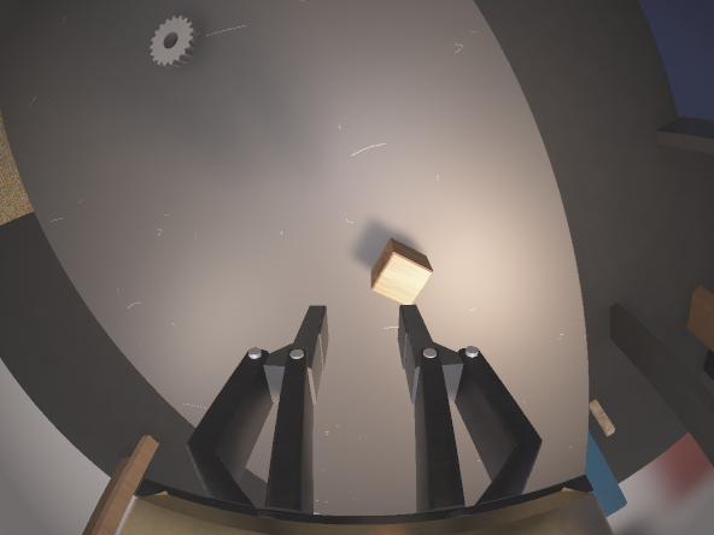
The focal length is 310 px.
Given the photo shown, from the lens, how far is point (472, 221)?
23.0cm

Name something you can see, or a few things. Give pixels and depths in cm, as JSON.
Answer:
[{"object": "cube", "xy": [401, 272], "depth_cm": 21.4}, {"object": "gear", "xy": [168, 37], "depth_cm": 16.5}]

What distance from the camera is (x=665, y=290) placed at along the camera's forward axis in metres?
1.064

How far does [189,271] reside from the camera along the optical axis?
25.7 centimetres

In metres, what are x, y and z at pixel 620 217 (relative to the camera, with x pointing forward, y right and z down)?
(0.933, 1.088, -0.199)

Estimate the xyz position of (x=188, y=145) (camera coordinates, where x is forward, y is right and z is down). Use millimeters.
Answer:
(211, -137, -98)

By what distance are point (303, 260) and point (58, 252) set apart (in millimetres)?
331

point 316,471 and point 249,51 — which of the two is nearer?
point 249,51

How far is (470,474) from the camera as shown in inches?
15.35

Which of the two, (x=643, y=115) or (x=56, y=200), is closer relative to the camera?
(x=56, y=200)

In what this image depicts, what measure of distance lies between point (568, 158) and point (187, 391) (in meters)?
1.228

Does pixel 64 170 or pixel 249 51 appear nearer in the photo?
pixel 249 51

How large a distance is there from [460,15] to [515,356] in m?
0.318

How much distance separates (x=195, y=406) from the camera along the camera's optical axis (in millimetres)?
339

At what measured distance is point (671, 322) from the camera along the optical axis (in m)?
1.149

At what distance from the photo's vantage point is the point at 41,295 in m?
1.232

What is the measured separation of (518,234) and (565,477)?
0.588 metres

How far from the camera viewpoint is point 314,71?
0.188 metres
